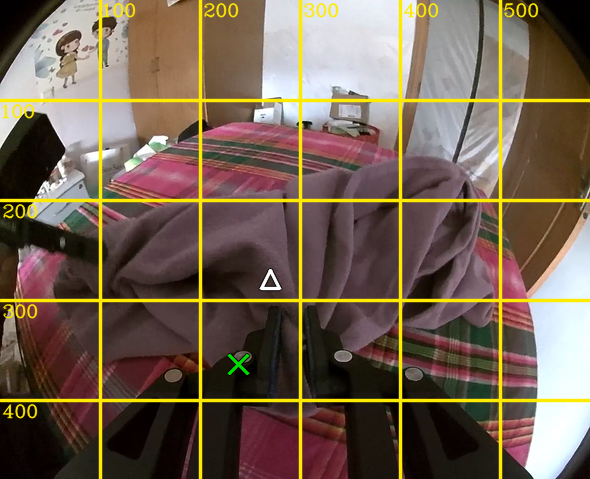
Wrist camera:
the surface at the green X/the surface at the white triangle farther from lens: surface at the white triangle
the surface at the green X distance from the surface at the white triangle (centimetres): 6.2
